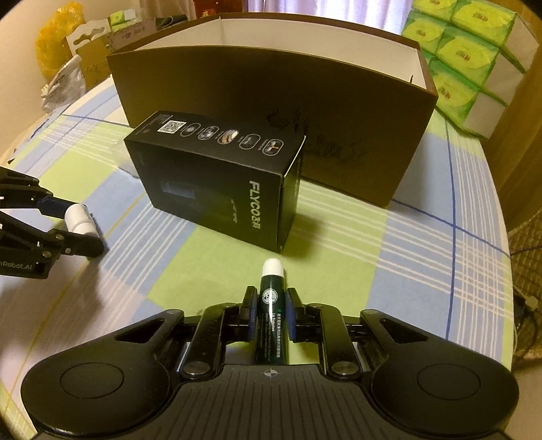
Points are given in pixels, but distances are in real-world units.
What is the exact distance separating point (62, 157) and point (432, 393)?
0.454 meters

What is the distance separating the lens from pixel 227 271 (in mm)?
182

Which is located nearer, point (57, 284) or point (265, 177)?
point (265, 177)

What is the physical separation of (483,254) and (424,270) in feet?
0.286

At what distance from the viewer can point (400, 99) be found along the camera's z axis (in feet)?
0.433

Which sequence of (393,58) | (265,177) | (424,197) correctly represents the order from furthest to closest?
1. (393,58)
2. (424,197)
3. (265,177)

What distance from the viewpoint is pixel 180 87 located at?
7.90 inches

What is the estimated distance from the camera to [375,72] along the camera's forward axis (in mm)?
126

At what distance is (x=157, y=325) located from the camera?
0.259ft

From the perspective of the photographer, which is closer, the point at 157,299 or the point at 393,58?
the point at 157,299

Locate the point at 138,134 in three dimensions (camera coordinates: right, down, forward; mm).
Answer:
(-97, -73, 157)

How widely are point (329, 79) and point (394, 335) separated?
156mm

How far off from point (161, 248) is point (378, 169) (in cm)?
18.7

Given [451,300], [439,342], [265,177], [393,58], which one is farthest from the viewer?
[393,58]

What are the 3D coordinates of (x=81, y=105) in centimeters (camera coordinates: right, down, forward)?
(-40.2, -27.5, 37.4)

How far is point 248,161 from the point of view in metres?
0.135

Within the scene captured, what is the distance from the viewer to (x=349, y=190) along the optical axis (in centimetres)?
22.0

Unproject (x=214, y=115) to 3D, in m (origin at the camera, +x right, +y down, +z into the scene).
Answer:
(-0.052, -0.111, 0.216)

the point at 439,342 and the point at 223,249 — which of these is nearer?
the point at 439,342

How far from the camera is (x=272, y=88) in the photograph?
16.9cm

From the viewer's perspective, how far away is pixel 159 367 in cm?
5.3

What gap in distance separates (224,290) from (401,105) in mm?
176

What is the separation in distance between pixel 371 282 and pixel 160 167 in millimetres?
175
